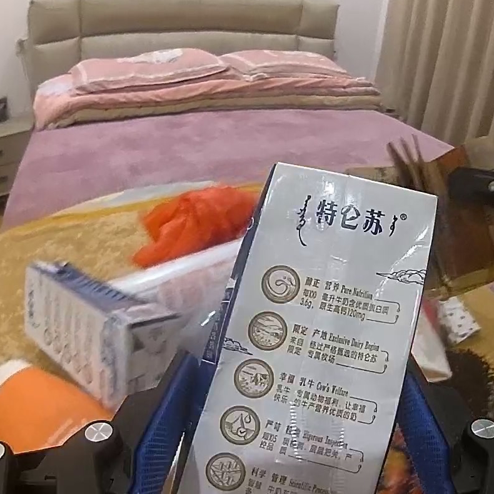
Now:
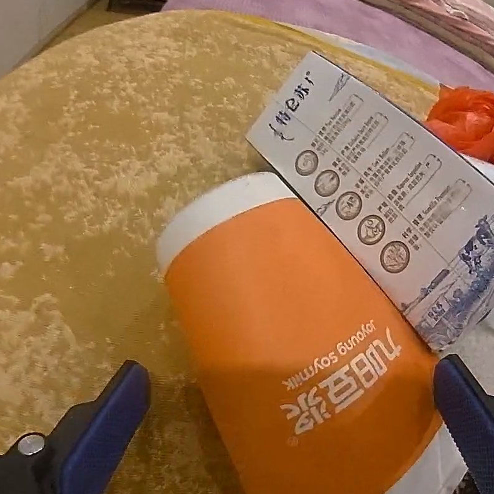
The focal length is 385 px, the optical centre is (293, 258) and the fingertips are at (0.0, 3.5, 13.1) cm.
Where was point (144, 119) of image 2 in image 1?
out of view
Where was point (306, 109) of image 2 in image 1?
[36, 304]
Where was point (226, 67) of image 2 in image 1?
[15, 280]
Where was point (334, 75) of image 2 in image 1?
[37, 276]
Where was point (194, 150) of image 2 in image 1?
[6, 352]
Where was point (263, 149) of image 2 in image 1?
[34, 336]
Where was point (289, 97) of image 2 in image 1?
[27, 298]
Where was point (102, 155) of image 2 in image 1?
out of view
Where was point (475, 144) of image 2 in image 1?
[176, 245]
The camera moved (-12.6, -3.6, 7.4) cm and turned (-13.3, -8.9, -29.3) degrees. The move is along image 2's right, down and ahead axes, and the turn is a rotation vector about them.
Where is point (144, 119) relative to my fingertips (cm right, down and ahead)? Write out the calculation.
In image 1: out of view, so can't triangulate
Depth by eye ~ 18.0 cm
Right of the camera ~ -7.7 cm
Down from the camera ~ -7.2 cm
Offset = (right, down, depth) - fingertips = (-7.7, -7.2, 18.0) - (0.0, 3.5, 13.1) = (-7.7, -10.7, 4.9) cm
Would the fingertips close on that exact spot? no
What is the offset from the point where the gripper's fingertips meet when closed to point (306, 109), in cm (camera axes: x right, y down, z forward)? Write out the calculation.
In image 1: (36, 304)
Lens distortion: too large to triangulate
Depth by eye ~ 16.0 cm
Right of the camera ~ 0.5 cm
Down from the camera ~ -6.5 cm
Offset = (right, down, depth) - fingertips = (0.5, -6.5, 16.0) - (0.0, 3.5, 13.1) = (0.5, -10.0, 2.9) cm
Would the fingertips close on that exact spot? no
